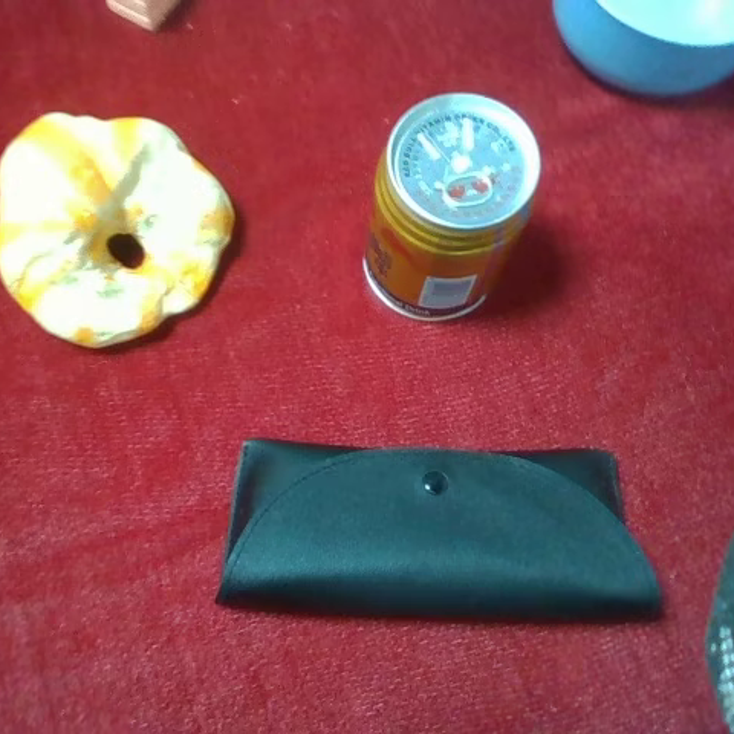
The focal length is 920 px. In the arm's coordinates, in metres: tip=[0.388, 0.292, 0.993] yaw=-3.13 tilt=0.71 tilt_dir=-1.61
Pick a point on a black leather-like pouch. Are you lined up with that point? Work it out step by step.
Black leather-like pouch: pixel (341, 531)
Spot straight below the gripper: (273, 644)
Offset right in the image ≈ 0.026 m
Offset up in the image ≈ 0.042 m
Image right, in the arm's axes = (cos(yaw), sin(yaw)) = (cos(-3.13), sin(-3.13)) = (-1.000, -0.012)
Image up, in the arm's axes = (-sin(yaw), cos(yaw)) = (0.012, -1.000)
Move = offset right × image right + offset up × image up = 0.026 × (-1.000, -0.012) + 0.042 × (0.012, -1.000) = (-0.025, -0.042) m
New position = tip + move = (0.388, 0.292) + (-0.025, -0.042) = (0.363, 0.250) m
Length of the move = √((-0.025)² + (-0.042)²) = 0.049 m
Lined up (within 0.02 m)? 0.049 ≥ 0.02, so no
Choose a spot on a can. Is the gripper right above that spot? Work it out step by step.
Can: pixel (457, 175)
Spot straight below the gripper: (273, 644)
Offset right in the image ≈ 0.069 m
Offset up in the image ≈ 0.171 m
Image right, in the arm's axes = (cos(yaw), sin(yaw)) = (cos(-3.13), sin(-3.13)) = (-1.000, -0.012)
Image up, in the arm's axes = (-sin(yaw), cos(yaw)) = (0.012, -1.000)
Move = offset right × image right + offset up × image up = 0.069 × (-1.000, -0.012) + 0.171 × (0.012, -1.000) = (-0.067, -0.172) m
New position = tip + move = (0.388, 0.292) + (-0.067, -0.172) = (0.321, 0.120) m
Length of the move = √((-0.067)² + (-0.172)²) = 0.185 m
Lined up (within 0.02 m)? 0.185 ≥ 0.02, so no
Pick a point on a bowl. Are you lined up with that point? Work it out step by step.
Bowl: pixel (647, 46)
Spot straight below the gripper: (273, 644)
Offset right in the image ≈ 0.170 m
Offset up in the image ≈ 0.261 m
Image right, in the arm's axes = (cos(yaw), sin(yaw)) = (cos(-3.13), sin(-3.13)) = (-1.000, -0.012)
Image up, in the arm's axes = (-sin(yaw), cos(yaw)) = (0.012, -1.000)
Move = offset right × image right + offset up × image up = 0.170 × (-1.000, -0.012) + 0.261 × (0.012, -1.000) = (-0.167, -0.263) m
New position = tip + move = (0.388, 0.292) + (-0.167, -0.263) = (0.221, 0.029) m
Length of the move = √((-0.167)² + (-0.263)²) = 0.312 m
Lined up (within 0.02 m)? 0.312 ≥ 0.02, so no
